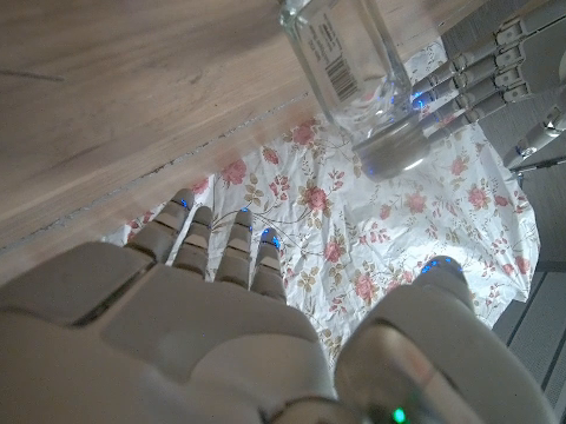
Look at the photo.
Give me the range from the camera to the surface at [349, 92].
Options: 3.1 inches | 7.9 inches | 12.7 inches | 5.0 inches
5.0 inches

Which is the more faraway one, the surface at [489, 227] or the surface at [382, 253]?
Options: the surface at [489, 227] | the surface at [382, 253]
the surface at [489, 227]

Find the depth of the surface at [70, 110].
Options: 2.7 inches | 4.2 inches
4.2 inches

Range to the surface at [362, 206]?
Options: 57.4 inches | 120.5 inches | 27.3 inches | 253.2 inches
27.3 inches

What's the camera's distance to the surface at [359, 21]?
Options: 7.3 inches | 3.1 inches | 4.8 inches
4.8 inches

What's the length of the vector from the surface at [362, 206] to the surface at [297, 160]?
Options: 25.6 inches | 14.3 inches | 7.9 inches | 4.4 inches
7.9 inches

